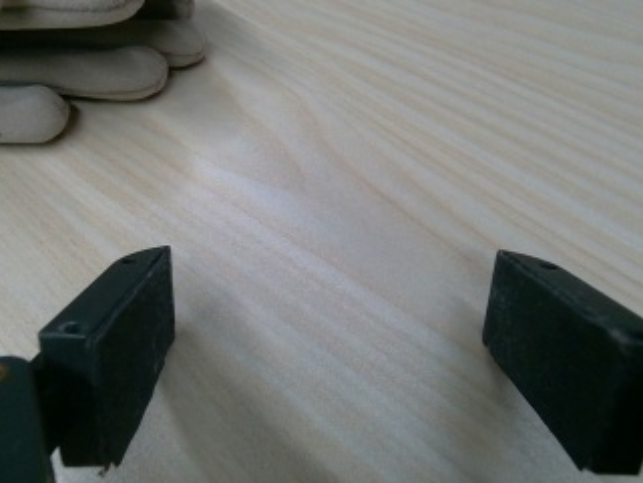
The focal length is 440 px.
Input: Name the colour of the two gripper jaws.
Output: Black
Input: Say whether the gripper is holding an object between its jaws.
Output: No, nothing is between them.
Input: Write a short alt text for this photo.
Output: Two black gripper jaws over a pale wood-grain surface, with the fingers of a greyish glove at the top left.
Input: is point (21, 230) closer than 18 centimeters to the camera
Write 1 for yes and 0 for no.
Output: 1
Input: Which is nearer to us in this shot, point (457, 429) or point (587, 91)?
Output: Point (457, 429) is closest.
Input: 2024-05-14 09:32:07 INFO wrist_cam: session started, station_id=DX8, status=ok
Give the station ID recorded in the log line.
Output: DX8
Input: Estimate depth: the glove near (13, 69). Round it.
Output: 13 centimeters or so.
